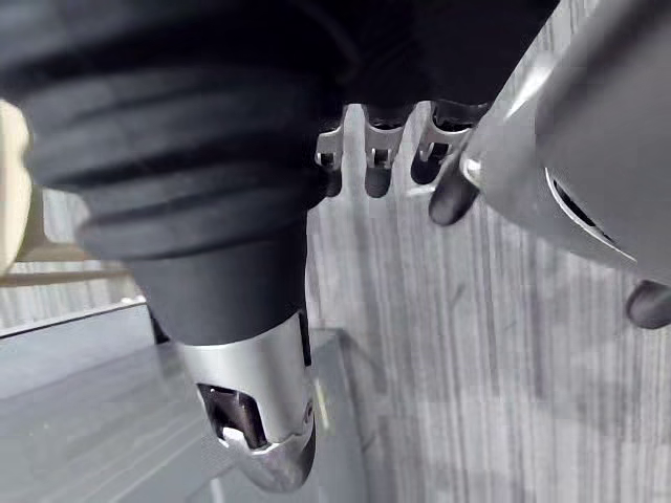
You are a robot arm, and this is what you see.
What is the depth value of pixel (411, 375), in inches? That's 26 in.
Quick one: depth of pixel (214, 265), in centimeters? The depth is 6 cm.
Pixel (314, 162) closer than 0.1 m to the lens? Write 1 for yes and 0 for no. 1
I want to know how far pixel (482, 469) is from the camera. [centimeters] Depth: 64 cm.
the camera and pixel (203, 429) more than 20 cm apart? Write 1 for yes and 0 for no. 1
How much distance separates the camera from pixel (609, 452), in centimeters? 55 cm from the camera.
